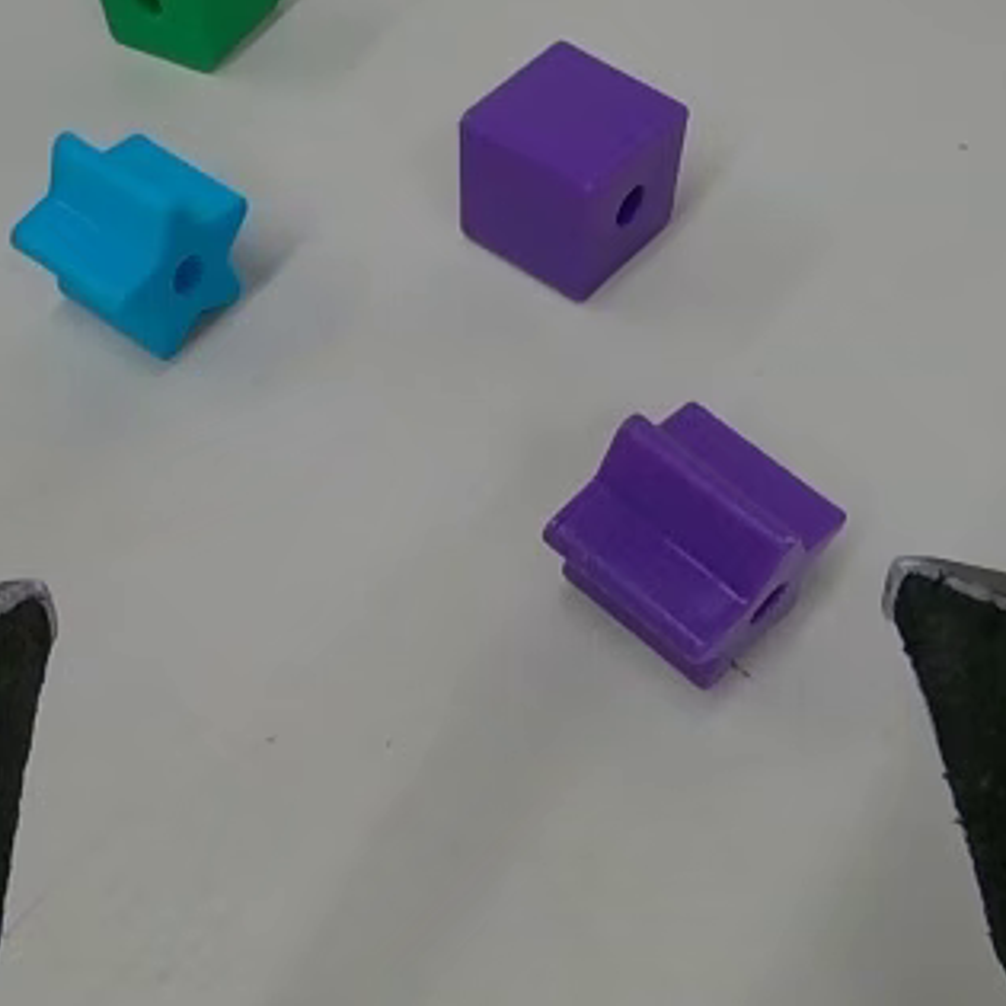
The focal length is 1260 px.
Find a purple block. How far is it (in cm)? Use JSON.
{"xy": [570, 154], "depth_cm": 20.6}
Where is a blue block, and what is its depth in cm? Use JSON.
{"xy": [132, 228], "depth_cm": 21.2}
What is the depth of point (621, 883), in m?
0.163
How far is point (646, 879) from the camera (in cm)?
16.3
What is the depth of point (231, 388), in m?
0.218
